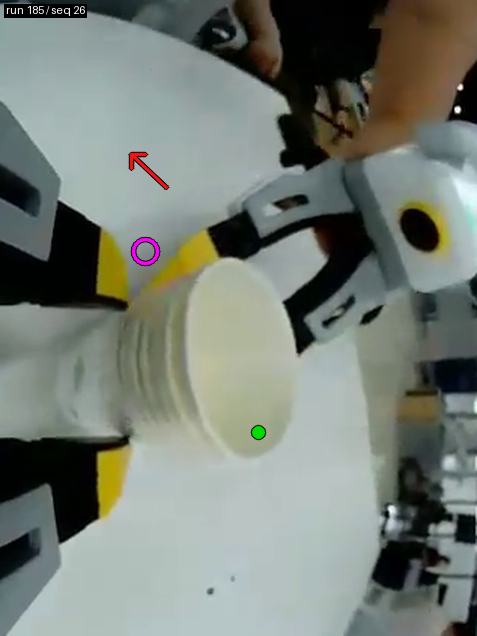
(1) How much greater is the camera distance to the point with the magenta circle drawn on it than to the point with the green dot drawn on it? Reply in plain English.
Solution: The additional distance from the camera to the point with the magenta circle drawn on it, beyond the point with the green dot drawn on it, is 12.4 cm.
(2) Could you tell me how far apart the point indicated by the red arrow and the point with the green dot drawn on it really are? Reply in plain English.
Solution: The distance separating the point indicated by the red arrow and the point with the green dot drawn on it is roughly 23.6 cm.
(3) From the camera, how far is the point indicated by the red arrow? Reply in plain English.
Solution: The distance from the camera to the point indicated by the red arrow is 23.0 cm.
